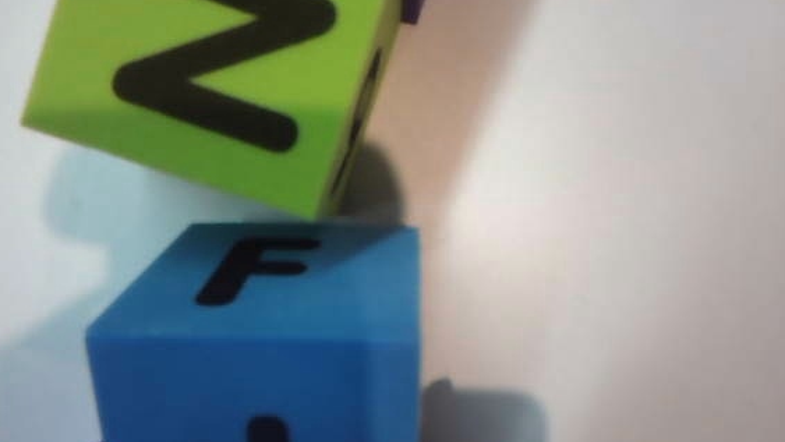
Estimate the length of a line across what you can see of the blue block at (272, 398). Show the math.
Actual span ≈ 5.0 cm
Endpoints: (96, 398), (417, 398)
Apparent span = 417 - 96 = 321 px
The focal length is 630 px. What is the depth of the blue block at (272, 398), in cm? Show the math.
Depth = focal length * actual span / apparent span = 630 * 5.0 / 321 = 9.8 cm
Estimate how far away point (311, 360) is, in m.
0.097
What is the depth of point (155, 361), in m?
0.098
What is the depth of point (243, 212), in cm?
15.3
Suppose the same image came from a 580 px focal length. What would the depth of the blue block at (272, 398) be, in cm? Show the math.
Depth = focal length * actual span / apparent span = 580 * 5.0 / 321 = 9.0 cm
